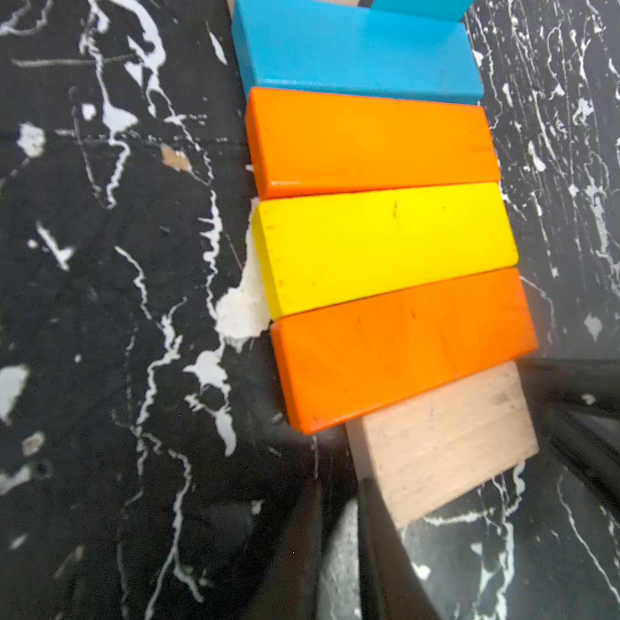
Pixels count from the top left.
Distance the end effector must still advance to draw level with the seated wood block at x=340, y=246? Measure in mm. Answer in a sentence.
Looking down the gripper's axis, the fingertips are behind the seated wood block at x=340, y=246 by 30 mm.
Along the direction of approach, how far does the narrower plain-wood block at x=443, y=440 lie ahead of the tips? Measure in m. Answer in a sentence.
The approach depth from the fingertips to the narrower plain-wood block at x=443, y=440 is about 0.009 m.
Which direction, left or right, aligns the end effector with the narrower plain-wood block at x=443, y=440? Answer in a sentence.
Relative to the gripper, the narrower plain-wood block at x=443, y=440 is on the right.
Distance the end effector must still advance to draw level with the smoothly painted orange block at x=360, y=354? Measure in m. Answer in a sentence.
The remaining forward travel before the fingers are even with the smoothly painted orange block at x=360, y=354 is 0.015 m.
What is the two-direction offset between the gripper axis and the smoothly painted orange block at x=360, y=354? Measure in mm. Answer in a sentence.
To center the smoothly painted orange block at x=360, y=354 on the tool axis, the gripper moves 5 mm to the right and 35 mm up.
